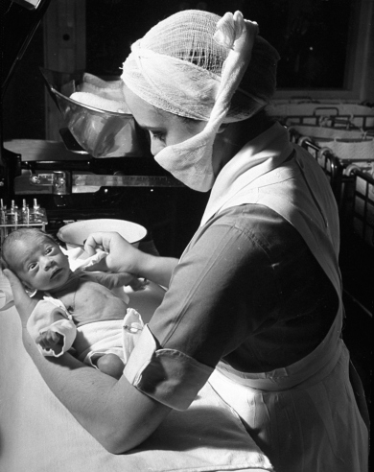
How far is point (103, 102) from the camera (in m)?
0.863
